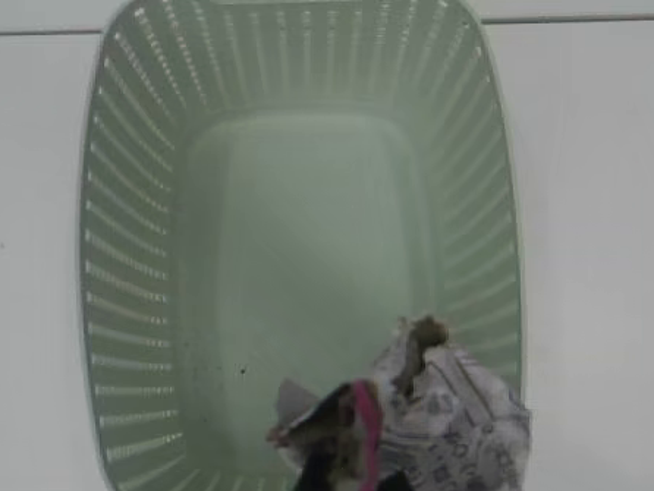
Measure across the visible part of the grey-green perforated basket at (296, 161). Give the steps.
Physical size ≈ 15.9 cm
Edges: (81, 271), (518, 271)
Apparent size = 518 - 81 = 437 px
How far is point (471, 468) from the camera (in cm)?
12.0
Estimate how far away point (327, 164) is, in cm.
35.5
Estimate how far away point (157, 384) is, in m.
0.310
